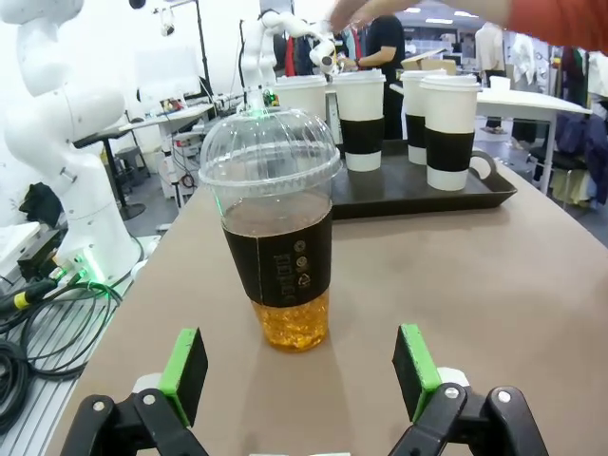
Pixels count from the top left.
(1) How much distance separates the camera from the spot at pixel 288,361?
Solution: 0.257m
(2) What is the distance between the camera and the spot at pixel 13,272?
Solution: 0.657m
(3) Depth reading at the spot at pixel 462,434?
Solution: 0.087m
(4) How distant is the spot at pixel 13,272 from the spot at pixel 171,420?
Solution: 0.920m
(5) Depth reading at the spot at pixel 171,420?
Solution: 0.081m
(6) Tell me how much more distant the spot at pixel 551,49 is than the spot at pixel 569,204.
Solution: 1.221m
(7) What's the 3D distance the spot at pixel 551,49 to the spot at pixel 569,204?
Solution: 3.026m
